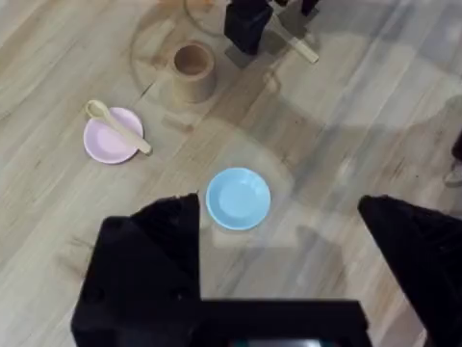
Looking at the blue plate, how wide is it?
78 millimetres.
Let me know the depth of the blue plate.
438 millimetres.
